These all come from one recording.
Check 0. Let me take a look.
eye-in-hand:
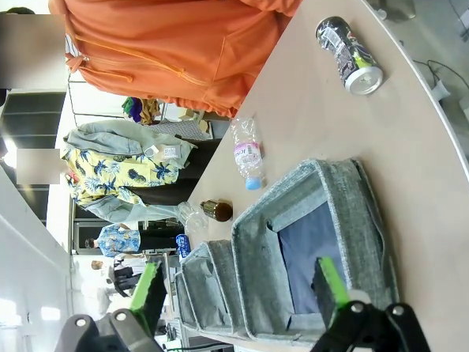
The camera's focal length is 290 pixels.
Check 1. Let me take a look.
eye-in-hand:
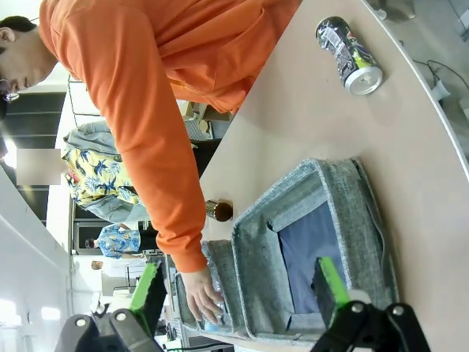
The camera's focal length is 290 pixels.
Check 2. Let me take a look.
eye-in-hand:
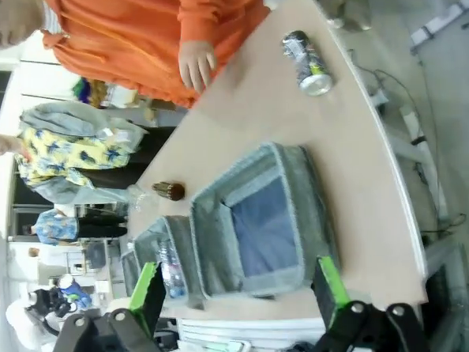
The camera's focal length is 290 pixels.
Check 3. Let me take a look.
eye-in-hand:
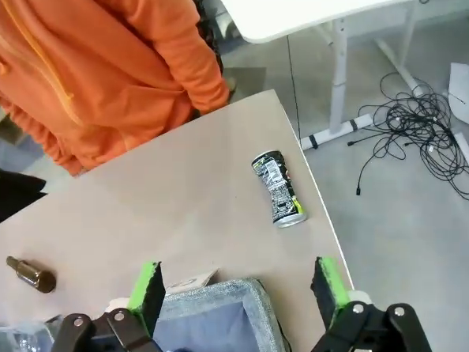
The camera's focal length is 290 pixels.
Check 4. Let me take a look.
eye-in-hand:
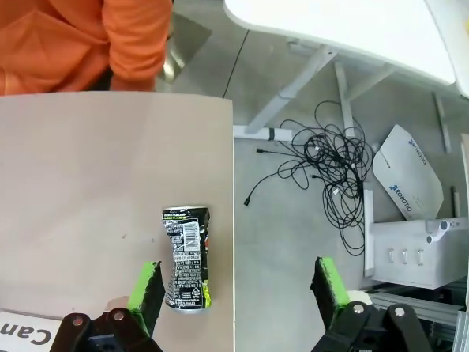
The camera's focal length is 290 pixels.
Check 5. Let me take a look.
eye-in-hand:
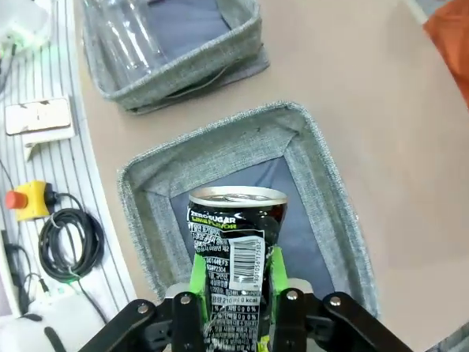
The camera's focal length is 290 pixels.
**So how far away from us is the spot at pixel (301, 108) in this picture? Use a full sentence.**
From where the picture was taken, the spot at pixel (301, 108) is about 11.3 inches away.

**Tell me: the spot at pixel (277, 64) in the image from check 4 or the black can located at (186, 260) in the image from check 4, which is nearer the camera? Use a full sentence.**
When the spot at pixel (277, 64) in the image from check 4 and the black can located at (186, 260) in the image from check 4 are compared by distance to the camera, the closer is the black can located at (186, 260) in the image from check 4.

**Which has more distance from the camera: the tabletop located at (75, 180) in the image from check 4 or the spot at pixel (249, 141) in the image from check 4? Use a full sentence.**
Measured from the camera, the farther of the spot at pixel (249, 141) in the image from check 4 and the tabletop located at (75, 180) in the image from check 4 is the spot at pixel (249, 141) in the image from check 4.

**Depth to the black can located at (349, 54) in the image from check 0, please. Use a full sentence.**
The black can located at (349, 54) in the image from check 0 has a depth from the camera of 12.0 inches.

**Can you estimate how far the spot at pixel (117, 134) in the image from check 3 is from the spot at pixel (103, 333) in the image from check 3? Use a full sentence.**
The Euclidean distance from the spot at pixel (103, 333) in the image from check 3 to the spot at pixel (117, 134) in the image from check 3 measures 22.2 inches.

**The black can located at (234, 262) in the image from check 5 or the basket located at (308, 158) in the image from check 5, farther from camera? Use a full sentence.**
Depth comparison of the black can located at (234, 262) in the image from check 5 and the basket located at (308, 158) in the image from check 5: the farther is the basket.

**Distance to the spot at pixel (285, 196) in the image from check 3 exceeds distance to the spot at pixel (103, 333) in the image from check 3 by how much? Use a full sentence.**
The spot at pixel (285, 196) in the image from check 3 is farther from the camera than the spot at pixel (103, 333) in the image from check 3 by 12.4 inches.

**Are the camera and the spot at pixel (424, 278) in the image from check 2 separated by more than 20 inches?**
no

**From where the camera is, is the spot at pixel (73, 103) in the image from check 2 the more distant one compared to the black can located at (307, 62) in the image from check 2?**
yes

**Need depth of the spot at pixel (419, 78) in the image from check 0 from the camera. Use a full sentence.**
The distance between the lens and the spot at pixel (419, 78) in the image from check 0 is 10.1 inches.

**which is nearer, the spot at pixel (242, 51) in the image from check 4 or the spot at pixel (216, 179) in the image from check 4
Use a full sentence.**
Of the spot at pixel (242, 51) in the image from check 4 and the spot at pixel (216, 179) in the image from check 4, the one in front from the camera's view is the spot at pixel (216, 179) in the image from check 4.

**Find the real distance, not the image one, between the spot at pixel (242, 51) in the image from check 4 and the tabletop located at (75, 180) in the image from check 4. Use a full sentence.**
In the real scene, the spot at pixel (242, 51) in the image from check 4 and the tabletop located at (75, 180) in the image from check 4 are separated by 52.5 inches, point to point.

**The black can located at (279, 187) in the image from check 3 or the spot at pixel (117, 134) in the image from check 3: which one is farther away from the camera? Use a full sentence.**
Looking at the black can located at (279, 187) in the image from check 3 and the spot at pixel (117, 134) in the image from check 3, the one further back is the spot at pixel (117, 134) in the image from check 3.

